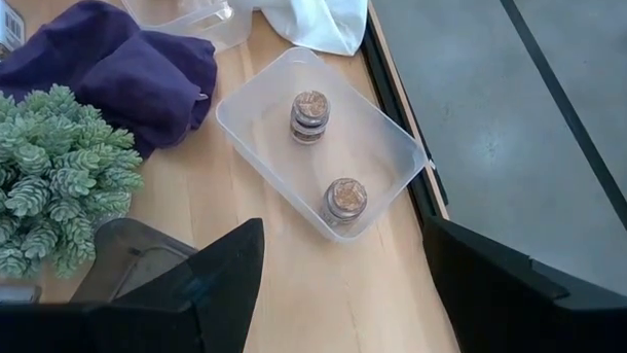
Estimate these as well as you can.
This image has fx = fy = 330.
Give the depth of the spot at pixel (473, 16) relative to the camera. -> 64.2 inches.
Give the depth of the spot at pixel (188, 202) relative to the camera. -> 14.0 inches.
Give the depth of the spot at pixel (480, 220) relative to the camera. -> 50.3 inches.
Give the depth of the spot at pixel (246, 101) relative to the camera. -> 14.5 inches.
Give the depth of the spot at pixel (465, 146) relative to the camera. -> 54.3 inches.
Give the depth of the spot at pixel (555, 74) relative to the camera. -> 61.3 inches.
